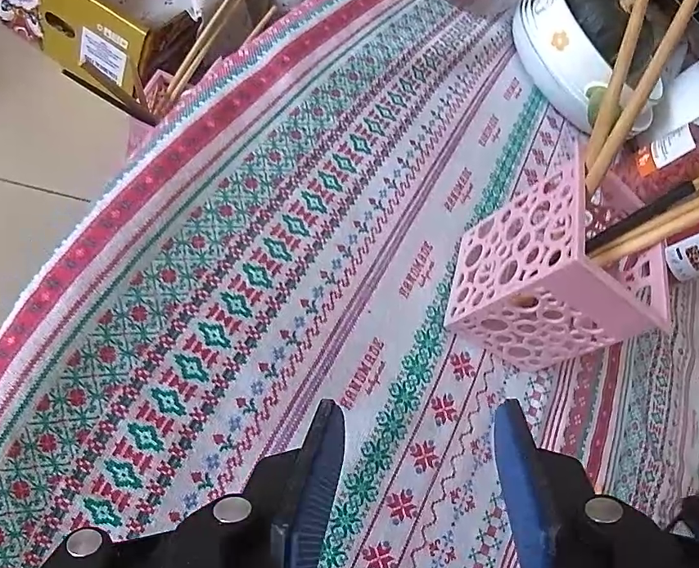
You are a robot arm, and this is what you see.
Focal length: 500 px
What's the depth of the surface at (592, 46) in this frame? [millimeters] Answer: about 344 mm
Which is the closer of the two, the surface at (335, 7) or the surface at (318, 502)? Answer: the surface at (318, 502)
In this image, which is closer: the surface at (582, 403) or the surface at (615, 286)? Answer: the surface at (615, 286)
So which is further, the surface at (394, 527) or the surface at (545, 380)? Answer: the surface at (545, 380)
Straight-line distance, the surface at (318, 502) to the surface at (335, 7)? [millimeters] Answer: about 326 mm
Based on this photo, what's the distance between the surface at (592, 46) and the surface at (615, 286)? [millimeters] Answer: about 257 mm
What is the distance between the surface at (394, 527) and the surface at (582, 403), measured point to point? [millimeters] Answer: about 166 mm
